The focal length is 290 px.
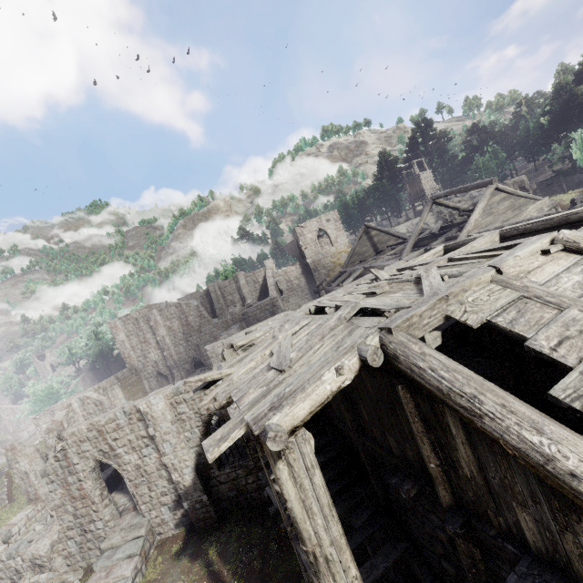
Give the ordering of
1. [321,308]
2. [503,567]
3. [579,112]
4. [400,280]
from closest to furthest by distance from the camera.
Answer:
[503,567]
[400,280]
[321,308]
[579,112]

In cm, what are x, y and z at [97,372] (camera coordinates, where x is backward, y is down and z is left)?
(-7750, 2143, 5146)

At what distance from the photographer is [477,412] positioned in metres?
3.50

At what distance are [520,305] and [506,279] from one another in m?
0.65

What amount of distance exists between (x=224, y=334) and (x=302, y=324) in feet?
75.7

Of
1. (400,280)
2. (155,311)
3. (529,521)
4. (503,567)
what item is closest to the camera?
(529,521)

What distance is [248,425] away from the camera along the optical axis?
4.53m

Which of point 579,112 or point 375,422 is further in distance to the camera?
point 579,112

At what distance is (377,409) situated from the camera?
593 cm

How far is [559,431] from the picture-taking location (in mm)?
3006

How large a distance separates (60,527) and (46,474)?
10.4 ft

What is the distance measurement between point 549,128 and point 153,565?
69.8 metres

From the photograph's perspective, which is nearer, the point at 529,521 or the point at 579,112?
the point at 529,521

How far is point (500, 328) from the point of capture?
460cm

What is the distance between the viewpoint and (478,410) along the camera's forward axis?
11.4ft

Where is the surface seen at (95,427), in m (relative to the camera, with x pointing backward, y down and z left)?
(-15.34, 7.16, 10.33)

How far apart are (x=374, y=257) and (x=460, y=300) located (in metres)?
23.7

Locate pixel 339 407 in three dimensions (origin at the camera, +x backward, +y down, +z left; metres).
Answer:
(-7.81, 3.11, -1.28)

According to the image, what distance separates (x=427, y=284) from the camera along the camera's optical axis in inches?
233

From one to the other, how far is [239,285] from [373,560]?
1534 inches

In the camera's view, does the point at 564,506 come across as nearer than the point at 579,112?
Yes

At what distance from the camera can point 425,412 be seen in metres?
4.55

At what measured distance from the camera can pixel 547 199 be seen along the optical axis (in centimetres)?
1884
